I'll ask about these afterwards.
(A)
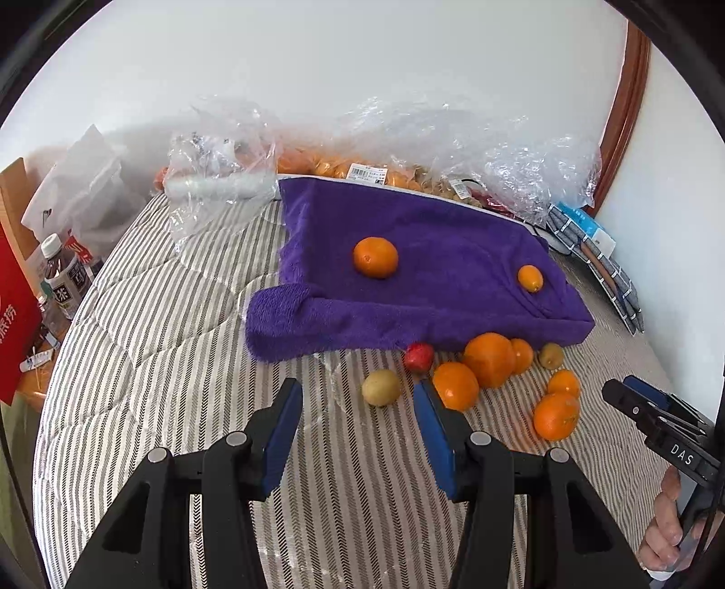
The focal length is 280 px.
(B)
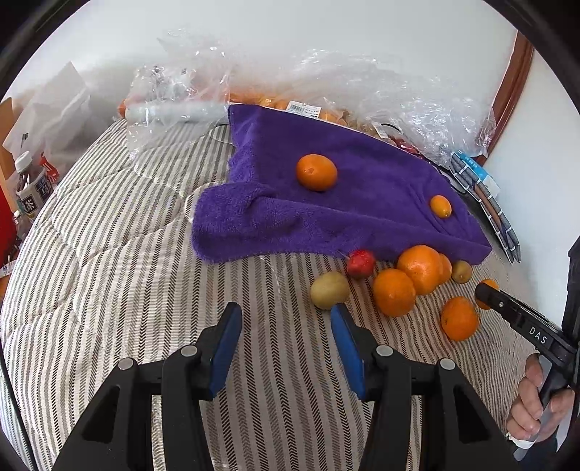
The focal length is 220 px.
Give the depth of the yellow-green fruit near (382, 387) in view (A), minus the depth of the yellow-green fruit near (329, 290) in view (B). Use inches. 1.4 in
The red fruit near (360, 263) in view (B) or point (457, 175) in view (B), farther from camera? Point (457, 175) in view (B)
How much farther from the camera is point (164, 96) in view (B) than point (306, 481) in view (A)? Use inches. 2.3 in
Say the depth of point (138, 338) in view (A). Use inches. 6.6 in
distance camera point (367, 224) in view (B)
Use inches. 6.1 in
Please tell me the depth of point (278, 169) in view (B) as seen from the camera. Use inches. 8.2 in
